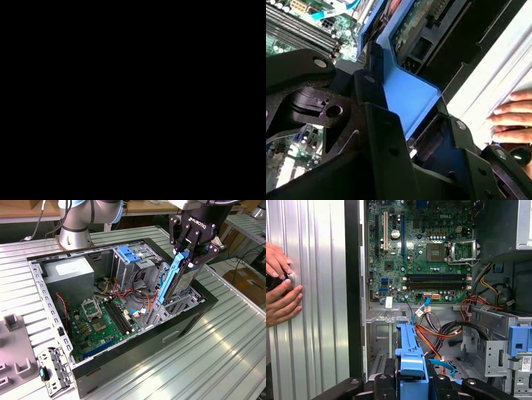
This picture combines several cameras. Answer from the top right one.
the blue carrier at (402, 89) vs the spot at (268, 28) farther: The spot at (268, 28).
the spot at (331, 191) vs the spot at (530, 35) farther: The spot at (530, 35).
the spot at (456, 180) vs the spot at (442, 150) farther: The spot at (442, 150).
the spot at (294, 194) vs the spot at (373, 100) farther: The spot at (373, 100).
